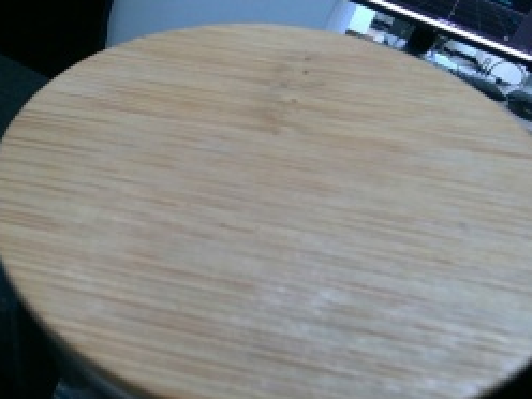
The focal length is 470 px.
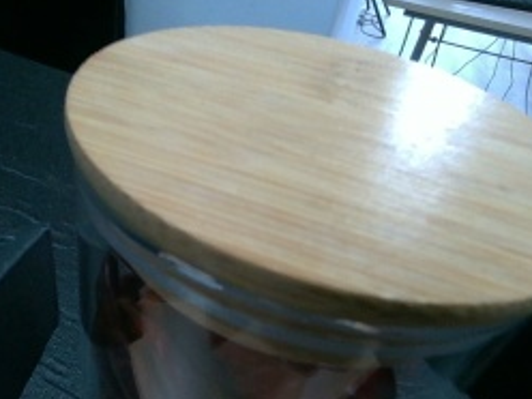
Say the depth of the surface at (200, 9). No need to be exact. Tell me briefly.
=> 1.49 m from the camera.
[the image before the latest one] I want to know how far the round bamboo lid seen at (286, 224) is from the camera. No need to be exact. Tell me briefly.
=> Maybe 0.07 m.
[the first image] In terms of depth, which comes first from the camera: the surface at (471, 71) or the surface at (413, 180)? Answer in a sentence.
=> It's the surface at (413, 180).
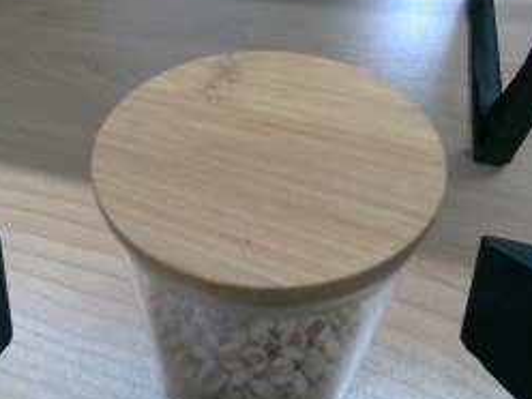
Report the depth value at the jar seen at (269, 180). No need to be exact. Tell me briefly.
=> Close to 0.10 m.
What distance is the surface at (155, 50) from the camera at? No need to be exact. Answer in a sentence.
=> I'd say 0.31 m.
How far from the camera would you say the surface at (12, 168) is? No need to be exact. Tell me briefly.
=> 0.23 m.
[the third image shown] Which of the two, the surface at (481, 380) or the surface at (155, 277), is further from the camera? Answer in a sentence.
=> That would be the surface at (481, 380).
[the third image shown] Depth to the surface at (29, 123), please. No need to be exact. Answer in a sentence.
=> Its depth is about 0.25 m.
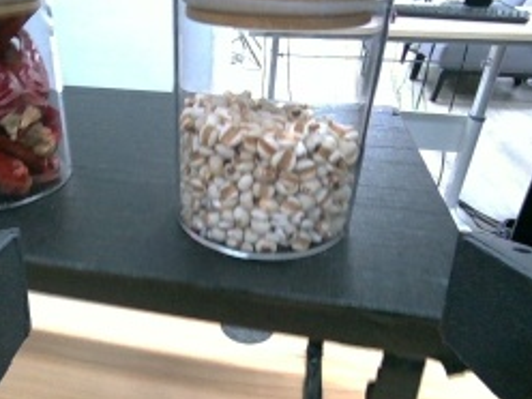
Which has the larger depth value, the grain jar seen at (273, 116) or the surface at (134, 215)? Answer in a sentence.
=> The surface at (134, 215), it's more distant.
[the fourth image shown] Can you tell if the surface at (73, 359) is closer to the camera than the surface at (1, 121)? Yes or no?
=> No.
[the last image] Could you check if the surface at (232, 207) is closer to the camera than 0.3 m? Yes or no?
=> Yes.
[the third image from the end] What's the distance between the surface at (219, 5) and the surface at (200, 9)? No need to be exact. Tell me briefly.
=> Around 0.07 m, point to point.
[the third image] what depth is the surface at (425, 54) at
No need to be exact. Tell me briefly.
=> 0.32 m, roughly.
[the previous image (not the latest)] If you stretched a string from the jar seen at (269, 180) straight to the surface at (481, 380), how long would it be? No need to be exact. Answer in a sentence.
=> It comes to 0.12 m.
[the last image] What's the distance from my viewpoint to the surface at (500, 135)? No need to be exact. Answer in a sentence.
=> It's 2.64 m away.
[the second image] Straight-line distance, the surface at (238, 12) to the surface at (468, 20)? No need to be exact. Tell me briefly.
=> Approximately 0.64 m.
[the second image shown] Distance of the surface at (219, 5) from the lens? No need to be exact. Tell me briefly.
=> Around 1.46 m.
